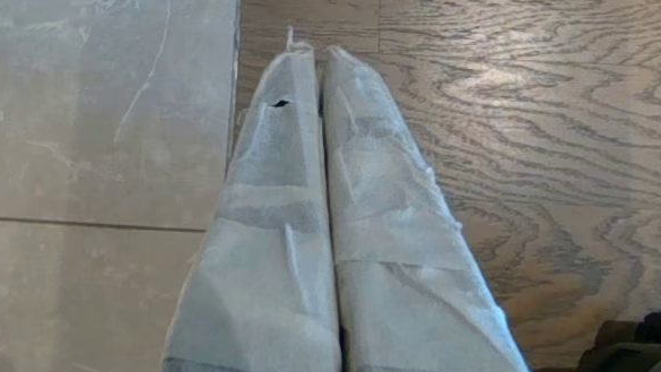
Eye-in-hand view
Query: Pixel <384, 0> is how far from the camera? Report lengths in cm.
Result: Pixel <384, 0> sits about 68.2 cm away.
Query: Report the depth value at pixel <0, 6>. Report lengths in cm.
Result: Somewhere near 64.3 cm.
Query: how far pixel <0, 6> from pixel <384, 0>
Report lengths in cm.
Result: ~36.1 cm
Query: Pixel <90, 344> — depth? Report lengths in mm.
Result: About 630 mm.
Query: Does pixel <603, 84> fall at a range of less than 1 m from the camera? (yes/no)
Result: yes
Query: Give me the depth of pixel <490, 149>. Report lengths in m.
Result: Its depth is about 0.681 m.
